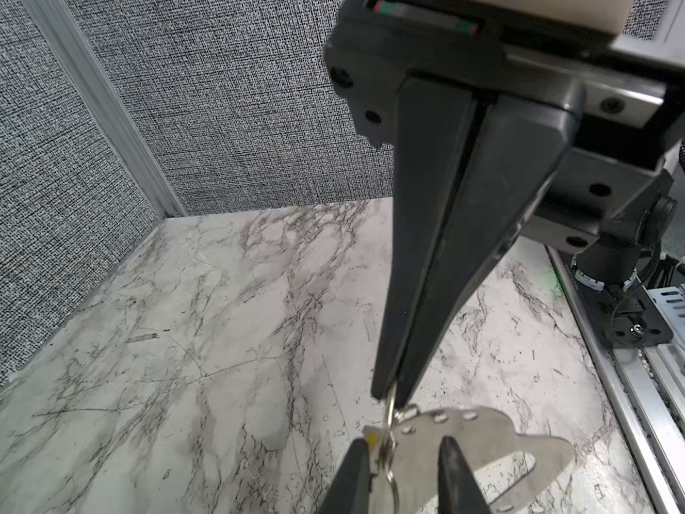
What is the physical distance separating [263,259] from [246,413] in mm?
251

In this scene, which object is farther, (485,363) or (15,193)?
(15,193)

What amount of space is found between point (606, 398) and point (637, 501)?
0.271 ft

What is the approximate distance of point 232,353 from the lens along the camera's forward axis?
0.453m

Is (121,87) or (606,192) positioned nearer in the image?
(606,192)

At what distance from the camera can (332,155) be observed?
692mm

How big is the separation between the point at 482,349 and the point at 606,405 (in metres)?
0.122

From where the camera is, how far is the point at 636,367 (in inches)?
11.79

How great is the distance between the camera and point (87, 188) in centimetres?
68.2

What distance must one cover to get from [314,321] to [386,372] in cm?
37.4

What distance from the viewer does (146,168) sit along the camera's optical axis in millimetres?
773

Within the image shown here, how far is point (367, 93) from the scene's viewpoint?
106 mm

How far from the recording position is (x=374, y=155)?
2.210 feet

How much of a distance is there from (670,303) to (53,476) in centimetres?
67.3

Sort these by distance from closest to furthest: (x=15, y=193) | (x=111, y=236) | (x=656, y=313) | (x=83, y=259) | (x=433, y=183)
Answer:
(x=433, y=183), (x=656, y=313), (x=15, y=193), (x=83, y=259), (x=111, y=236)

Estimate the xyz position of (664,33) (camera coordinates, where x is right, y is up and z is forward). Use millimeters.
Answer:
(287, 189, 267)

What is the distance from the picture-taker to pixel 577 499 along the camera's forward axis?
0.799 ft

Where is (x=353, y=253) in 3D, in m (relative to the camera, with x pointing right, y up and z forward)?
(0.021, 0.005, 0.544)

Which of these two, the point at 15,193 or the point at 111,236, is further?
the point at 111,236

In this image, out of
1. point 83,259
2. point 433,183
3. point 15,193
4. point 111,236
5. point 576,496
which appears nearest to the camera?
point 433,183

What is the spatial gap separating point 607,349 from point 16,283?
775mm

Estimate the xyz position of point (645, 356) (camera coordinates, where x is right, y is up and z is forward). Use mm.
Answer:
(309, -95, 306)

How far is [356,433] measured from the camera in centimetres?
33.5
